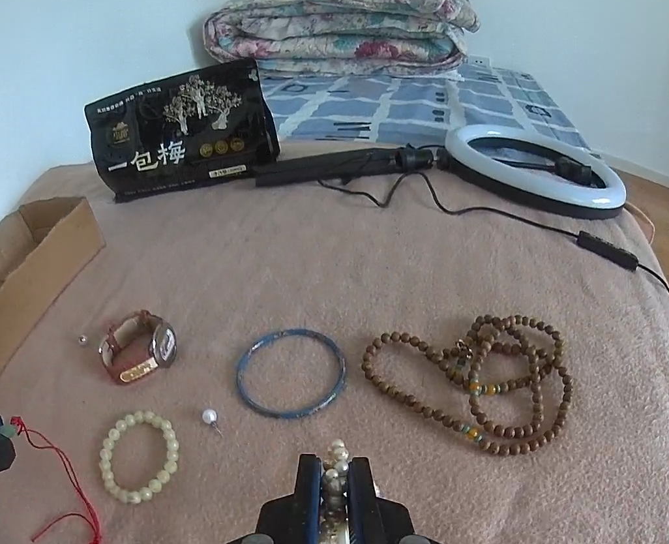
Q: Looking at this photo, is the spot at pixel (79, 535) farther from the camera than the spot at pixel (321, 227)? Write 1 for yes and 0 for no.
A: 0
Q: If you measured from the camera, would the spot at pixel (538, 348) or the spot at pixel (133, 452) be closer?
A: Pretty sure it's the spot at pixel (133, 452).
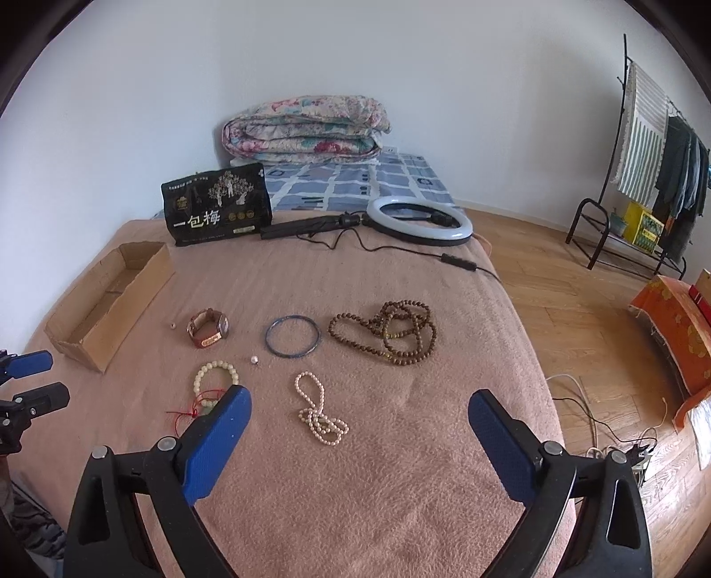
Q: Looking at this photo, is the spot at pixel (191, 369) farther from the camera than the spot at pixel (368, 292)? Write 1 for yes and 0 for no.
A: 0
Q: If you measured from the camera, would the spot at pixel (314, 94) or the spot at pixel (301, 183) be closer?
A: Pretty sure it's the spot at pixel (301, 183).
